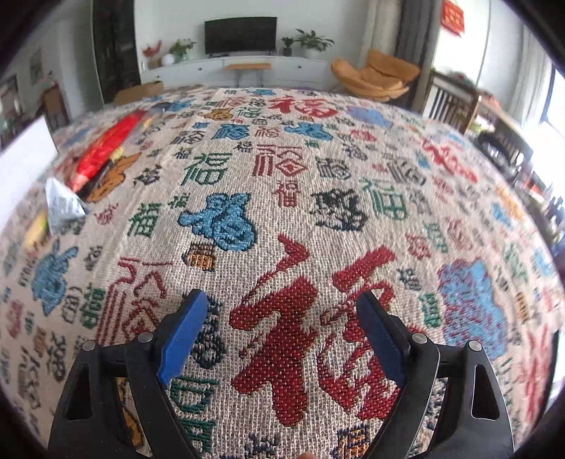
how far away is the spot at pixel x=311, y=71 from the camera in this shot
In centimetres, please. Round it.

Around 195 cm.

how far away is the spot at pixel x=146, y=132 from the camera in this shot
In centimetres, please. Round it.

Around 25 cm.

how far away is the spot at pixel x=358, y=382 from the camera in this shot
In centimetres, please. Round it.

Around 9 cm.

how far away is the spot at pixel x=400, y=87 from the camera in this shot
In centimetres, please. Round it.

Around 122 cm.

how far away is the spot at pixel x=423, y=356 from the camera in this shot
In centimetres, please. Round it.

Around 5 cm.

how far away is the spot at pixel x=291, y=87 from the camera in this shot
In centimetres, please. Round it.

Around 209 cm.

